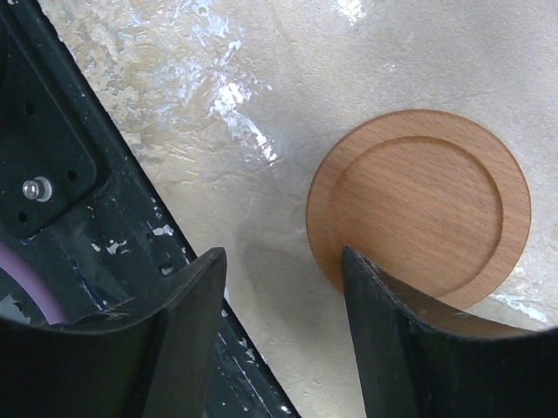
Which one is deeper in the image, the surface at [65, 134] or the surface at [323, 57]?
Answer:
The surface at [65, 134].
Quick one: depth of the surface at [291, 77] in inches?
Answer:
6.0 inches.
Please report the distance between the lens and the surface at [8, 269]. In inches, please.
Answer:
7.8 inches.
So how far is the surface at [8, 269] from the surface at [323, 57] in inches?
Answer:
8.3 inches.
Please tell me the depth of the surface at [30, 178] as seen from the camera. In inches, please.
Answer:
7.1 inches.
Check whether the distance from the camera to the surface at [298, 306] exceeds 13 inches. (Y/N)
Answer:
N.
In this picture, how far from the camera is the surface at [173, 229] in inches?
Answer:
6.8 inches.
